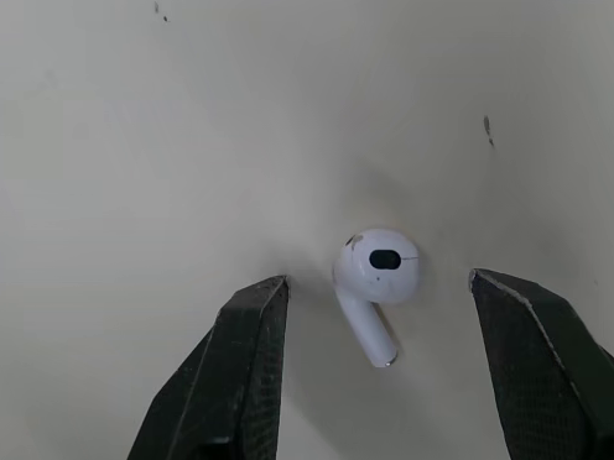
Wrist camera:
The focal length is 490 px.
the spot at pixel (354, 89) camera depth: 10 centimeters
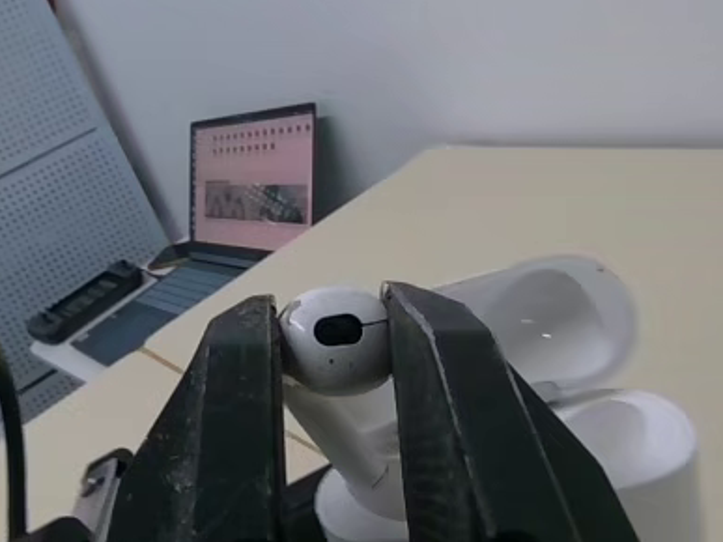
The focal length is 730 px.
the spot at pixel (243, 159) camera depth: 107 centimeters
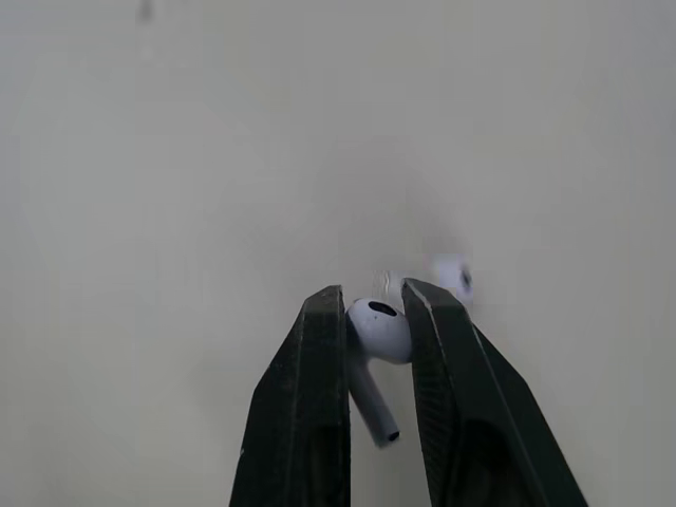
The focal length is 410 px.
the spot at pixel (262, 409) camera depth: 6 centimeters
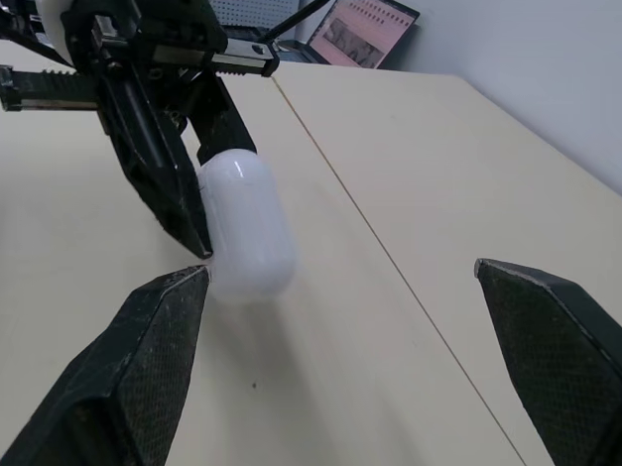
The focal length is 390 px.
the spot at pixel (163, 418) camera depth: 7 centimeters
